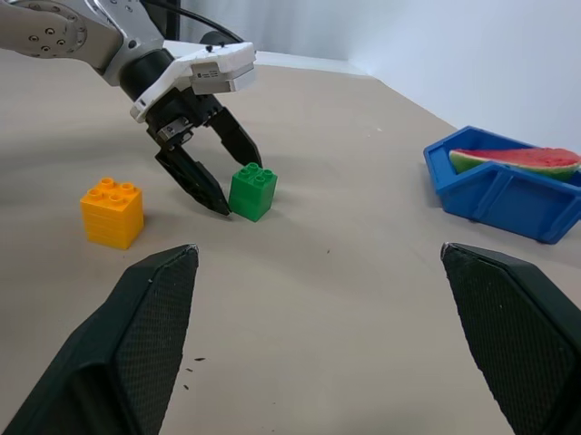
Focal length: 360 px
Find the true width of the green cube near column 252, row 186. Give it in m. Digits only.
0.036
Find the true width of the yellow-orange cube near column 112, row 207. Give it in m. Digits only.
0.040
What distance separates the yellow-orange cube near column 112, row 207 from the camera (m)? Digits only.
0.233
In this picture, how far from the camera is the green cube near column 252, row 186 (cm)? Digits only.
29.4
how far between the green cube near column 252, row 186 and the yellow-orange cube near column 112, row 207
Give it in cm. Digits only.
10.7
